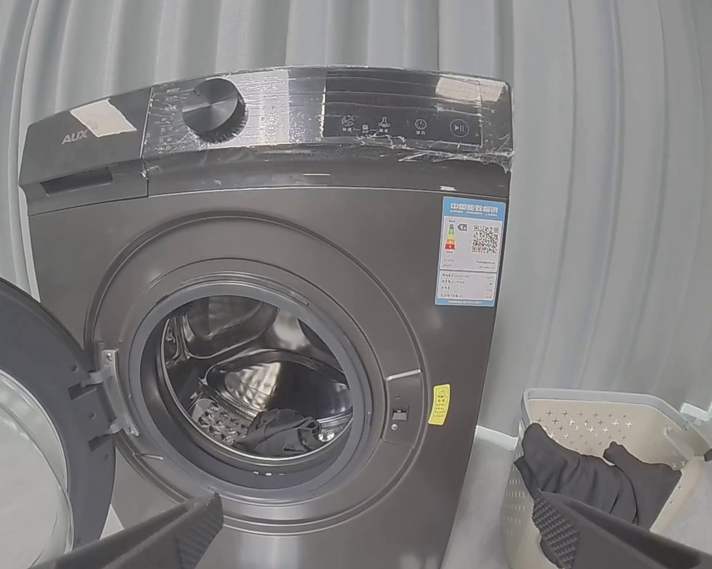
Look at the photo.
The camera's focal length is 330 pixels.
Question: Find the distance between the drum located at (258, 391) and the camera.
A) 17 inches
B) 28 inches
Answer: B

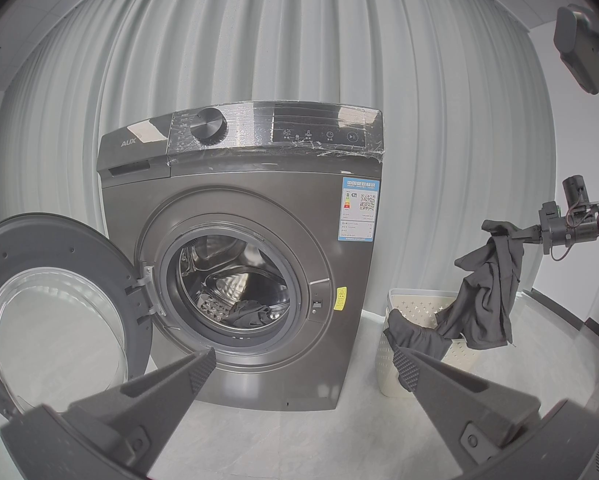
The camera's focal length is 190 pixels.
Question: Find the distance between pixel (148, 265) and the camera.
A) 61 inches
B) 14 inches
C) 29 inches
Answer: B

